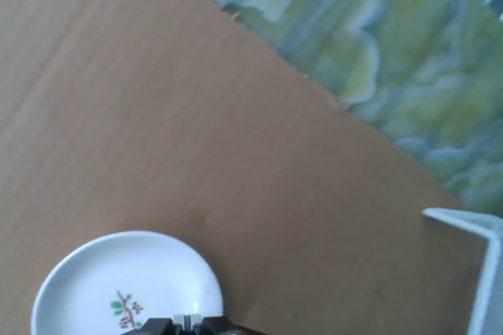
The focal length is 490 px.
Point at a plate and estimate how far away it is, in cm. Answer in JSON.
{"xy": [134, 278], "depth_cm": 24.9}
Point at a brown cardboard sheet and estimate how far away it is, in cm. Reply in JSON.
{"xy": [132, 121], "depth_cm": 26.0}
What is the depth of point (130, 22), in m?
0.250
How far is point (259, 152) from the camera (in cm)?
28.1
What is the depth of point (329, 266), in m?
0.309
